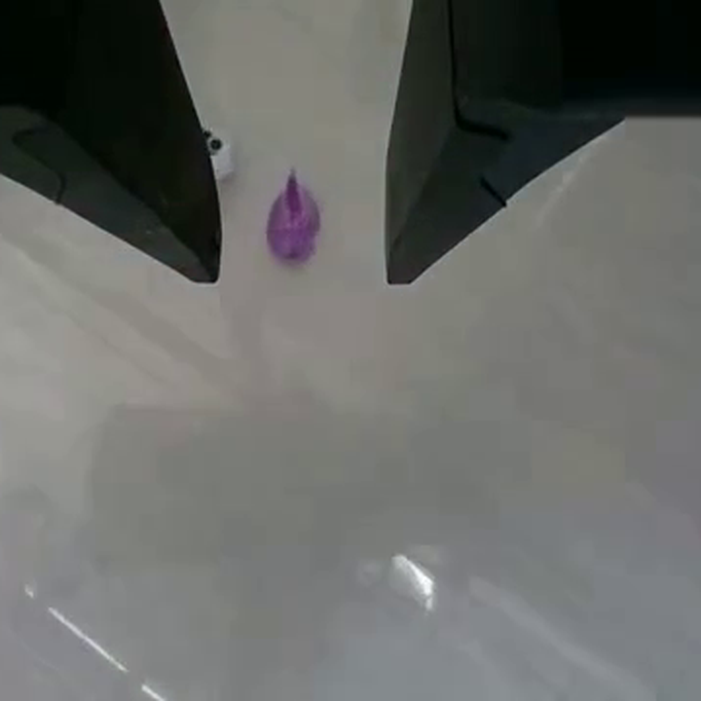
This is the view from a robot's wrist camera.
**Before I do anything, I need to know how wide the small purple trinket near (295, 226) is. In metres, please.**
0.015

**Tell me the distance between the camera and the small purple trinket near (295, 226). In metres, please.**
0.180

